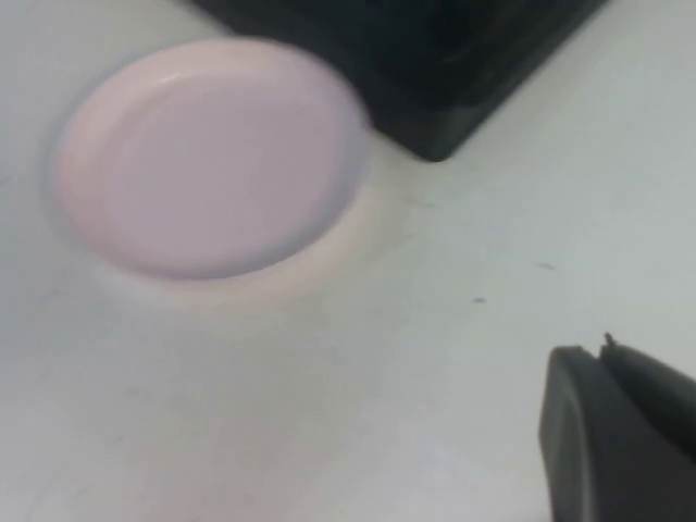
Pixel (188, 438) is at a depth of 0.328m.
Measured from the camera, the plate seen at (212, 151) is 0.427m away.
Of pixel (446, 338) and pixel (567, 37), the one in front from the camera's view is pixel (446, 338).
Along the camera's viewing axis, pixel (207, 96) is 0.451m out.
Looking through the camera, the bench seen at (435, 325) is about 0.365m away.
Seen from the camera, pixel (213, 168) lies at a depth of 0.419m.
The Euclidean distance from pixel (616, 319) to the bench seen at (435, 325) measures 0.101m.
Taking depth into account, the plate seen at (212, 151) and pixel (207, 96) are 0.050m apart.
